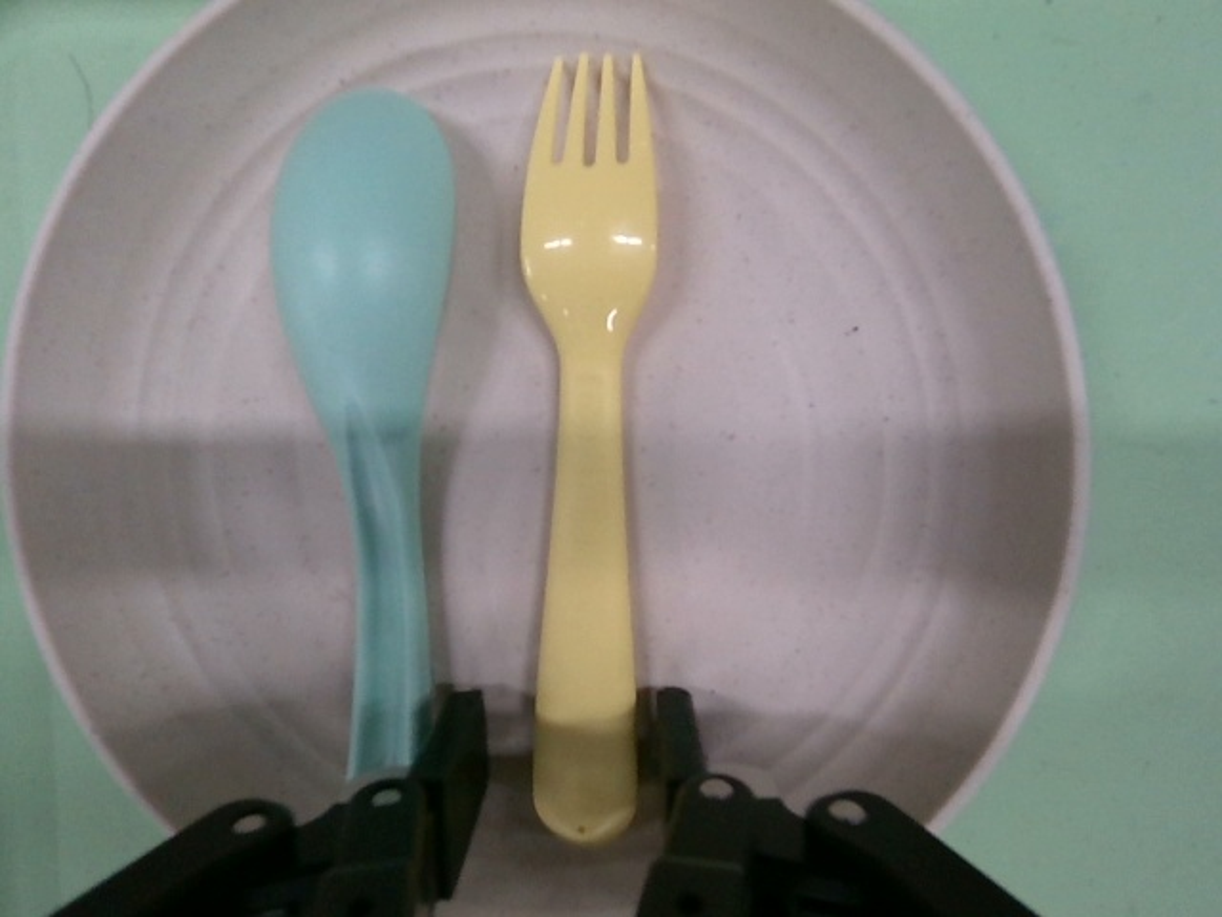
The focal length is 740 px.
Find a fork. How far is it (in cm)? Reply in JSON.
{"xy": [592, 199], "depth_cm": 14.0}
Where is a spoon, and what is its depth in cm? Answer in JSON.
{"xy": [363, 211], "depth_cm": 12.8}
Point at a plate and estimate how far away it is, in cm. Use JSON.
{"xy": [860, 402], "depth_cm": 14.9}
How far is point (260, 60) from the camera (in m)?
0.134
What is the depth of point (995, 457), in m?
0.138
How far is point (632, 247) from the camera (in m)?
0.141
